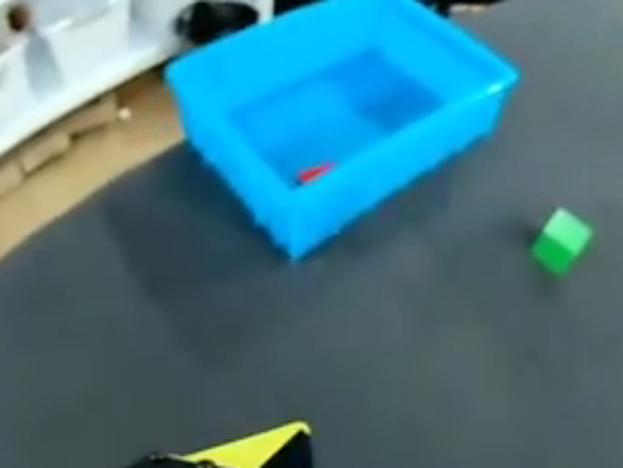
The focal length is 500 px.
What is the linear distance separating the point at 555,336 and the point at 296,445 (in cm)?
25.7

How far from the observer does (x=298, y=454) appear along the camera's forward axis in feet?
0.388

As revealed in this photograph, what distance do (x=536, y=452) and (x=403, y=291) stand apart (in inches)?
5.40

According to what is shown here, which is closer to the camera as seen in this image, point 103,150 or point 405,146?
point 405,146

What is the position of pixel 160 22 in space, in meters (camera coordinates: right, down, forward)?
(-0.497, -0.608, 1.376)

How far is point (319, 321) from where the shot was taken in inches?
12.52

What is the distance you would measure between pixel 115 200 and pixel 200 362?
152mm

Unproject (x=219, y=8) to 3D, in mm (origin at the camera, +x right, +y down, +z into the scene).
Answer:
(-318, -654, 1391)

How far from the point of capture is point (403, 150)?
0.333 meters

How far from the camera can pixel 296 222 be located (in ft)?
1.016

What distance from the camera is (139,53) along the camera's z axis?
140.2 cm

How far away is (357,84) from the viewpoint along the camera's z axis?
451 mm

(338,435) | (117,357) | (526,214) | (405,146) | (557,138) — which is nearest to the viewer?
(338,435)

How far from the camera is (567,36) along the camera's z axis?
0.545 metres

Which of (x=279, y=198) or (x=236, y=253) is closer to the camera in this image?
(x=279, y=198)

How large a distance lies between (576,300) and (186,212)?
11.64 inches

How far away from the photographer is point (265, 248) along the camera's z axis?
352 mm

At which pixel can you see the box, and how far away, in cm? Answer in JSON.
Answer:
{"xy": [336, 112], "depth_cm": 42.8}
